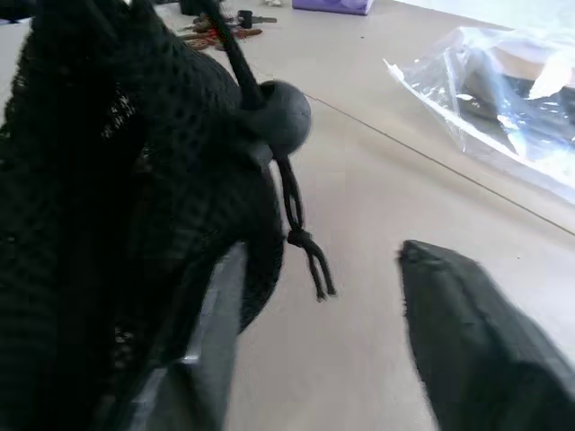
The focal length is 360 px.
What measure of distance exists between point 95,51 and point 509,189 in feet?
0.747

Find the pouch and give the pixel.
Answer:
[109,179]

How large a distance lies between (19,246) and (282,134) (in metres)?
0.065

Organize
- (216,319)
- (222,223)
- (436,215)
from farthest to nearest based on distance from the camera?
(436,215) → (222,223) → (216,319)

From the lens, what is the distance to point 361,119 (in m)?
0.259

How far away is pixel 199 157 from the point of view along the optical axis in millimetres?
84

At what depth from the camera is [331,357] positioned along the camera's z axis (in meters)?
0.130

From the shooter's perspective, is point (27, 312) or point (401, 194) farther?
point (401, 194)

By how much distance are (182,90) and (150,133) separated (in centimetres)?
1.2

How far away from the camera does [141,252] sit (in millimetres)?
84

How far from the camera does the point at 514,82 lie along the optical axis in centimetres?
22.3

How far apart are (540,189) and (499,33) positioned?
0.111m

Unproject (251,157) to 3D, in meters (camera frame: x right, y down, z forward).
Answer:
(-0.008, -0.014, 0.089)

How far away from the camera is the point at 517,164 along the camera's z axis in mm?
218

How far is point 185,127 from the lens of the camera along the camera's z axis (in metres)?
0.082

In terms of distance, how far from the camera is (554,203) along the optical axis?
206mm

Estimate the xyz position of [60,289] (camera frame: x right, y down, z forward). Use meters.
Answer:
(-0.049, 0.016, 0.078)

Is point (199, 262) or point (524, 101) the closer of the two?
point (199, 262)
